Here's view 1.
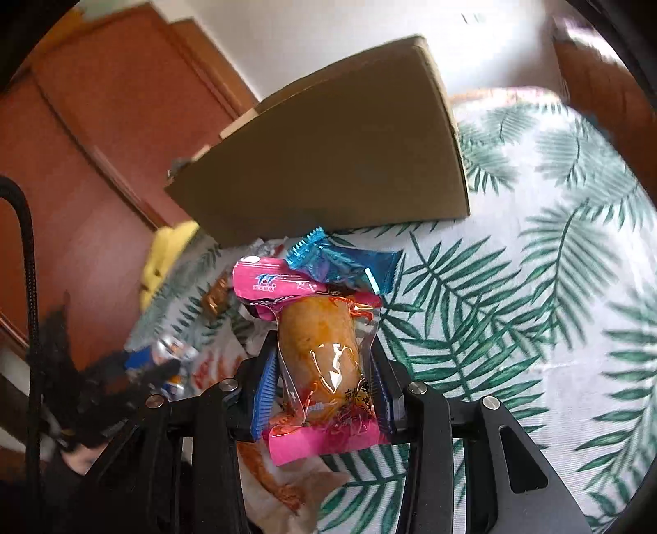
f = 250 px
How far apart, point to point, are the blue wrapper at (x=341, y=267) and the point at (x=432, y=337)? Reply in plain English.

It's about 2.5 inches.

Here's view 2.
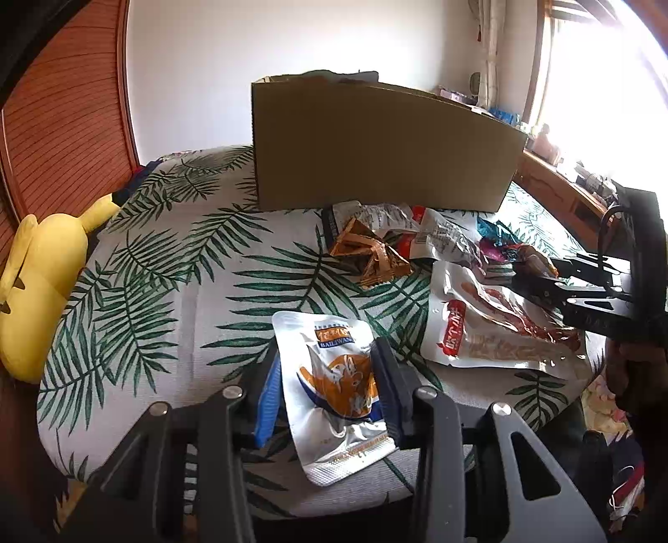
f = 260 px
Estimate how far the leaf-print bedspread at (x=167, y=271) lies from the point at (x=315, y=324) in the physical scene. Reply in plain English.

~5.0 inches

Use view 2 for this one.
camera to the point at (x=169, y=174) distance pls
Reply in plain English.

I'd estimate 11.7 inches.

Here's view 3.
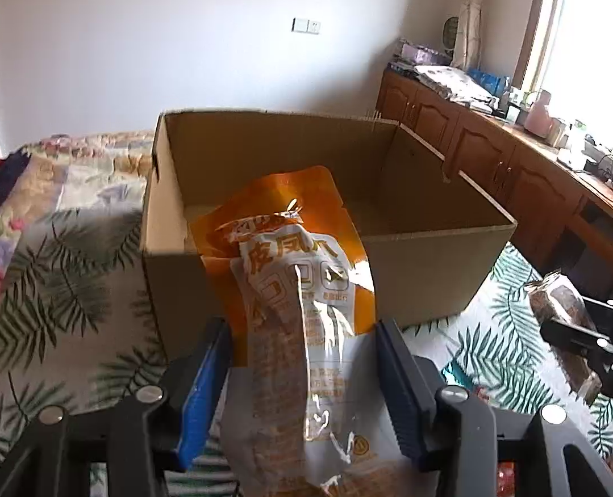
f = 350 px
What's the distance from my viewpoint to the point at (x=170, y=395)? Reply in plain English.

Around 3.0 inches.

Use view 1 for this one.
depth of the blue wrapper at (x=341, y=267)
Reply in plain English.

The camera is 5.0 inches from the blue wrapper at (x=341, y=267).

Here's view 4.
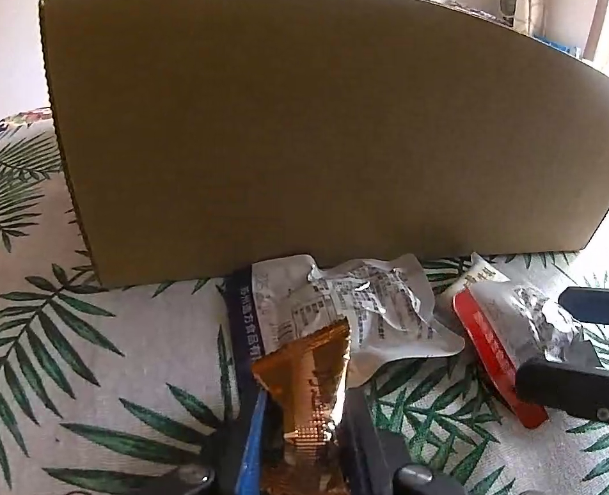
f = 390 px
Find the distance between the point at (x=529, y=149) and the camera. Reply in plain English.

Approximately 6.1 inches.

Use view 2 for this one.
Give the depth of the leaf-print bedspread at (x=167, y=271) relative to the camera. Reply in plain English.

I'd estimate 6.6 inches.

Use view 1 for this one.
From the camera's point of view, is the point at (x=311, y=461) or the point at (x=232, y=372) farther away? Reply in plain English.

The point at (x=232, y=372), by depth.

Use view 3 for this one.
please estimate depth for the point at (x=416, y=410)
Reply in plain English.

The camera is 2.9 inches from the point at (x=416, y=410).

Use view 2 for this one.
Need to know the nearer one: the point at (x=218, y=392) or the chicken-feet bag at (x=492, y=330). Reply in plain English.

The point at (x=218, y=392) is nearer.

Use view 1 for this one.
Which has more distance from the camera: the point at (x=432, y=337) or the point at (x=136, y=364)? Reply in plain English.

The point at (x=136, y=364) is deeper.

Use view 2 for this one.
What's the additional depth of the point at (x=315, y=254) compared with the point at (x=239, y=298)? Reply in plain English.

Around 1.4 inches deeper.

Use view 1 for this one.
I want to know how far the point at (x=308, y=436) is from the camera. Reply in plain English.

3.2 inches, roughly.

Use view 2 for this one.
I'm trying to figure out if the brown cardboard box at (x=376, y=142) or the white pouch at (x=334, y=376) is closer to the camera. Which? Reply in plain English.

the white pouch

